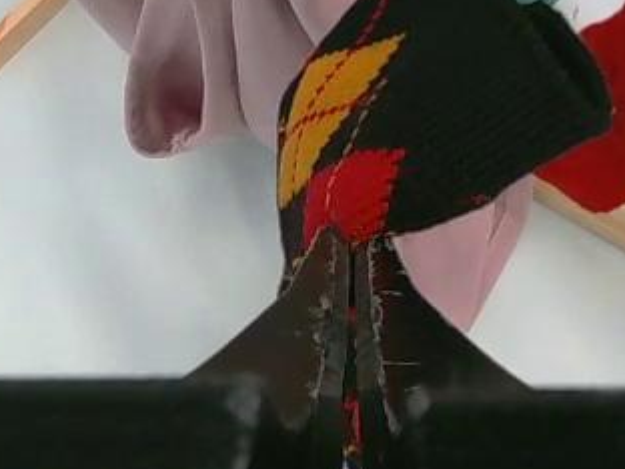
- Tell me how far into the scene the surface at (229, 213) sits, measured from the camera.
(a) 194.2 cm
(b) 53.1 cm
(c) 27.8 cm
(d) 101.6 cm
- (b) 53.1 cm
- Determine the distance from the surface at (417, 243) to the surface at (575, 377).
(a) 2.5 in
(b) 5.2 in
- (b) 5.2 in
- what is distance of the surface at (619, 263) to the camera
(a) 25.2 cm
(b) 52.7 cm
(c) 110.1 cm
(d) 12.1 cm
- (b) 52.7 cm
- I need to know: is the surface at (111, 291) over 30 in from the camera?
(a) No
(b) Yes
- (a) No
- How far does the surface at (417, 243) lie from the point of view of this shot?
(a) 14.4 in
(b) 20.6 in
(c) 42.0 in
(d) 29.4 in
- (b) 20.6 in
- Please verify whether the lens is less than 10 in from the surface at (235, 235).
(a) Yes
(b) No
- (b) No
